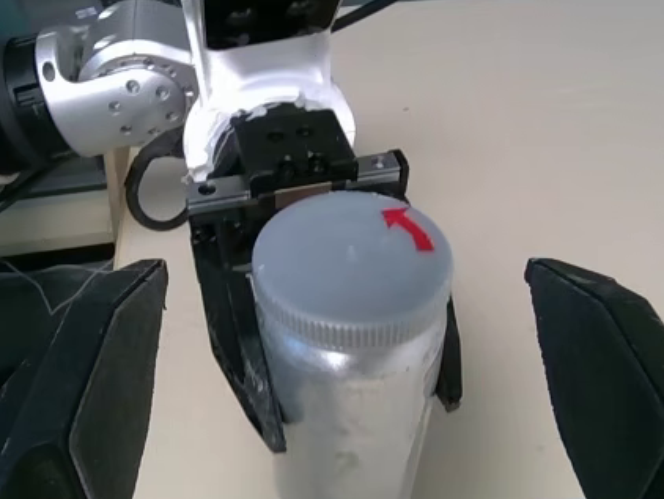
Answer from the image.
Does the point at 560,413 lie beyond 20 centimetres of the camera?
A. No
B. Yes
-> A.
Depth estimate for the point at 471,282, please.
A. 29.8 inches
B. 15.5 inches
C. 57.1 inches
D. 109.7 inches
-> B.
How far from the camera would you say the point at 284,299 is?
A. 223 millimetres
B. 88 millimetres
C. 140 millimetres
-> C.
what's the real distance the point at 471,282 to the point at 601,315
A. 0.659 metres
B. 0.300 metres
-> B.
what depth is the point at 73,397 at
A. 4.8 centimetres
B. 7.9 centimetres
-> B.
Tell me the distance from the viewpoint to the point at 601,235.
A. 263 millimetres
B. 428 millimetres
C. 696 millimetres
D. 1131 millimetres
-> B.
